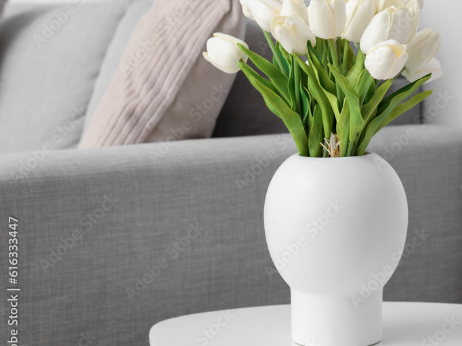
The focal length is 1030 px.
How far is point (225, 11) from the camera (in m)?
1.707
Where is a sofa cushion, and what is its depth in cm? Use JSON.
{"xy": [173, 63], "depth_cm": 169.8}
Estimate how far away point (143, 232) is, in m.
1.502
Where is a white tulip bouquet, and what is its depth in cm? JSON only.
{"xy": [335, 59], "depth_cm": 128.8}
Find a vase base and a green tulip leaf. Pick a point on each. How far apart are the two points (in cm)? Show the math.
Vase base: pixel (336, 320), depth: about 128.7 cm
Green tulip leaf: pixel (279, 108), depth: about 128.6 cm
Difference in the image plane: about 27.5 cm
Depth difference = 128.7 - 128.6 = 0.1 cm
Straight-line distance = sqrt(difference in the image plane^2 + depth difference^2) = sqrt(27.5^2 + 0.1^2) = 27.5 cm
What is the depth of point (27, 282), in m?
1.404
